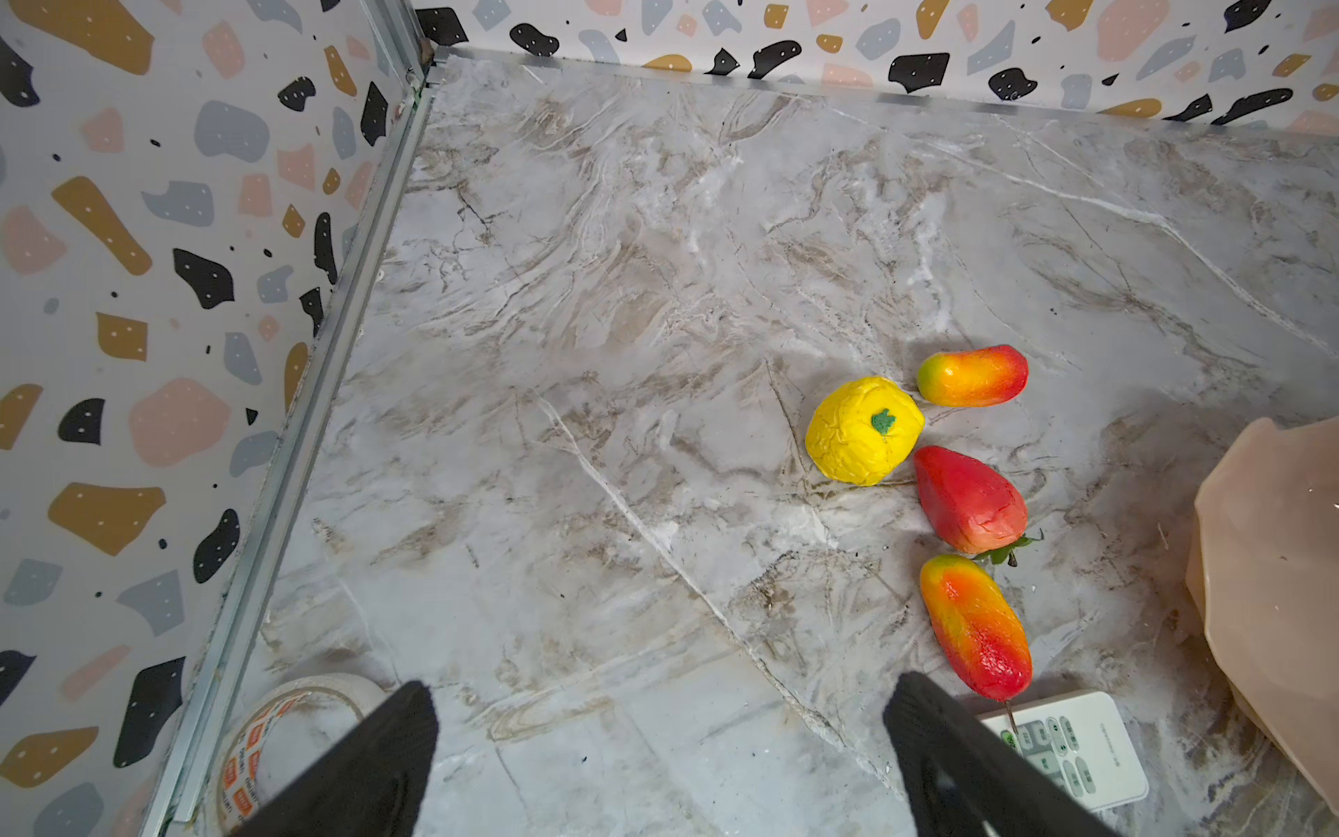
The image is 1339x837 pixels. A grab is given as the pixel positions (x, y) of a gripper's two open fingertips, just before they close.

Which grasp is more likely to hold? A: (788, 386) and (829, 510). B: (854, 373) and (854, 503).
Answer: B

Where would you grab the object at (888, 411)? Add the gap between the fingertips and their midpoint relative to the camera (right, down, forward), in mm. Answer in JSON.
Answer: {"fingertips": [[815, 386], [901, 483]], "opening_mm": 82, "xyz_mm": [134, -4, 319]}

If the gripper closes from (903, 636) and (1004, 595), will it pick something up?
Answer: Yes

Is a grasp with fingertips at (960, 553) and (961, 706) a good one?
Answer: No

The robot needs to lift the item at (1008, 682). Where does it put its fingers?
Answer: [[922, 551], [985, 704]]

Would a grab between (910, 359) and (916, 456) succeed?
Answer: No

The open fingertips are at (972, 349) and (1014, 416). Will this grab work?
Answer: Yes

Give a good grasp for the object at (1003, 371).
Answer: [[955, 340], [965, 435]]

